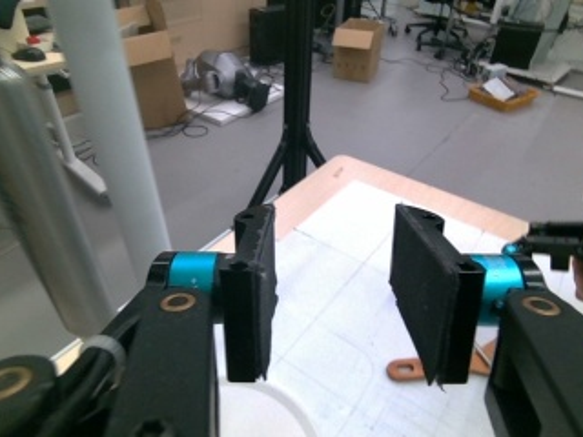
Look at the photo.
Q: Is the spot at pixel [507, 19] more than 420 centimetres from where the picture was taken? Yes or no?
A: No
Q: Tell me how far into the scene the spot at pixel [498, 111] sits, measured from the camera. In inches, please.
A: Approximately 104.3 inches
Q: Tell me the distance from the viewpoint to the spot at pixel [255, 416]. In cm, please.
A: Approximately 40.6 centimetres
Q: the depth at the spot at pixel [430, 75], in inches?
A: Approximately 126.5 inches
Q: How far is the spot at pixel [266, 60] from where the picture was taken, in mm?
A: Approximately 3235 millimetres
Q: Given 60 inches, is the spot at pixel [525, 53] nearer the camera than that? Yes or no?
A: No
